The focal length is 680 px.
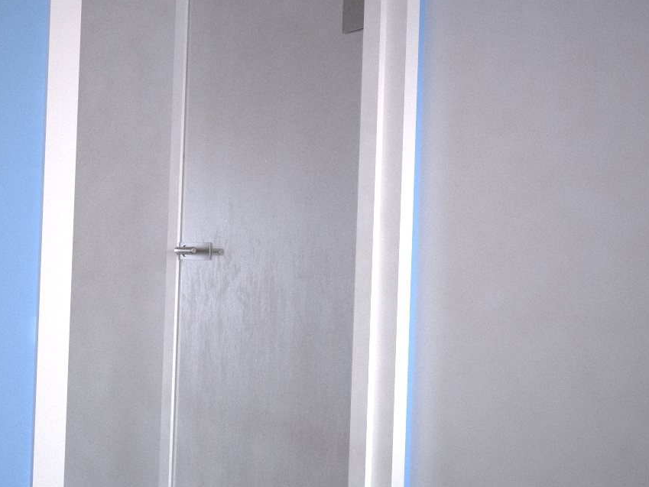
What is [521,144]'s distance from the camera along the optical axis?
1703 millimetres

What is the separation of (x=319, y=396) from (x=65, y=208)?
1.05 meters

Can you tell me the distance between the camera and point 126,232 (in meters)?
3.03

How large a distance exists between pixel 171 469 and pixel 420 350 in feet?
3.61

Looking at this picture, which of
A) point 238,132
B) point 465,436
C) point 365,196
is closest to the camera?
point 465,436

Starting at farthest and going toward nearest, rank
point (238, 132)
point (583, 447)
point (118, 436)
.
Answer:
point (118, 436) > point (238, 132) > point (583, 447)

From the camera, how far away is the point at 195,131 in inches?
94.6

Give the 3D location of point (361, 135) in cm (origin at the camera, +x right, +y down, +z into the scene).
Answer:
(10, -30, 191)

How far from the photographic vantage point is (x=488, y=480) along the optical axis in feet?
5.63

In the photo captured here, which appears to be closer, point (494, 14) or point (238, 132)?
point (494, 14)

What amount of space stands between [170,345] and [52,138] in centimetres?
139

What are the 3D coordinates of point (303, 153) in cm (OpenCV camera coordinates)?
(-6, -27, 206)

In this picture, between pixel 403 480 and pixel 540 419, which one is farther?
pixel 403 480

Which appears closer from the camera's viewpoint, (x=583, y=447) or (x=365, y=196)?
(x=583, y=447)

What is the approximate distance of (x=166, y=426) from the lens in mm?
2416

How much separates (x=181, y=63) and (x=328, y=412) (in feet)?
4.44

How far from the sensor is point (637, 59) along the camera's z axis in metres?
1.52

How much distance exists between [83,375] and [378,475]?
1934 millimetres

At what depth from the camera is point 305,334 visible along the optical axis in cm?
202

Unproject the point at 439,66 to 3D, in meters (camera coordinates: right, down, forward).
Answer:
(0.31, -0.49, 1.89)

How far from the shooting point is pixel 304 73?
2.08 metres

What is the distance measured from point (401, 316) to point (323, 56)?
0.80 m

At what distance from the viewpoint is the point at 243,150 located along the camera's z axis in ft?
7.34
